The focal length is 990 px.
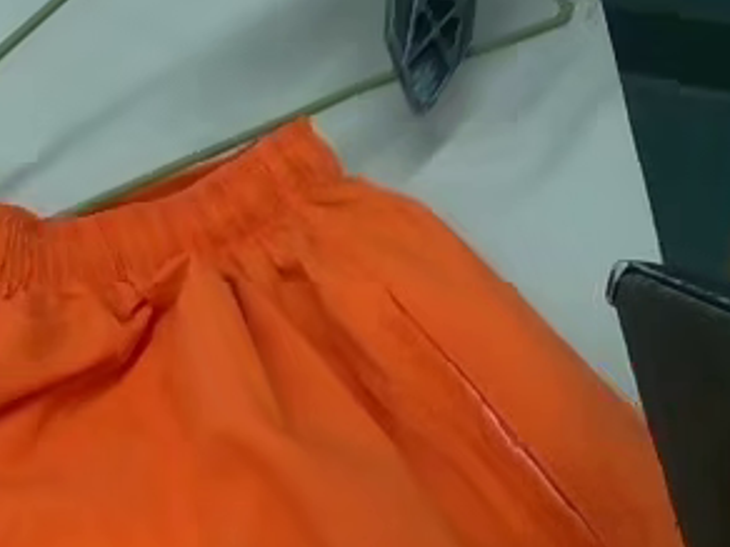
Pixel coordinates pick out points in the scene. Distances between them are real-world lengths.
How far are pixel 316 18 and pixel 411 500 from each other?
252mm

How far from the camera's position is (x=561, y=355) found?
0.27 meters

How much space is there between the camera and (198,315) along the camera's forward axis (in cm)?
28.9

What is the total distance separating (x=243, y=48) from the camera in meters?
0.42

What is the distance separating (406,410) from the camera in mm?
270

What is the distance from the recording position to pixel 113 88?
407mm

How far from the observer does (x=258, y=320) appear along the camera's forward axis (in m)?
0.29

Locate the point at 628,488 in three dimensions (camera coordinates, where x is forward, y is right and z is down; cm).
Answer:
(24.7, 6.1, 5.1)

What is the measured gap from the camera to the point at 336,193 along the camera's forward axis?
0.32 metres

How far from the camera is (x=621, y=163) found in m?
0.36

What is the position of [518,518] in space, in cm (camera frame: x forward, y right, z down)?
(25.1, 3.6, 6.0)

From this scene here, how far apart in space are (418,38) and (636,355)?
0.876 ft

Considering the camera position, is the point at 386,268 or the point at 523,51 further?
the point at 523,51

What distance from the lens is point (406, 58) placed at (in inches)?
14.00

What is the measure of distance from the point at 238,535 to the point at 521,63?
0.23 meters

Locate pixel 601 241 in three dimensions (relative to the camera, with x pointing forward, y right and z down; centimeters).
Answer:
(33.2, 7.4, -1.1)

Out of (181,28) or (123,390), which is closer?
(123,390)

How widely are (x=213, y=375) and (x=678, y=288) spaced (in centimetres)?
19.2

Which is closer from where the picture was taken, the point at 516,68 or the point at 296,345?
the point at 296,345

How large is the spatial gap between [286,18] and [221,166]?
121 millimetres

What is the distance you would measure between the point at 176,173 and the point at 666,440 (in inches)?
11.31
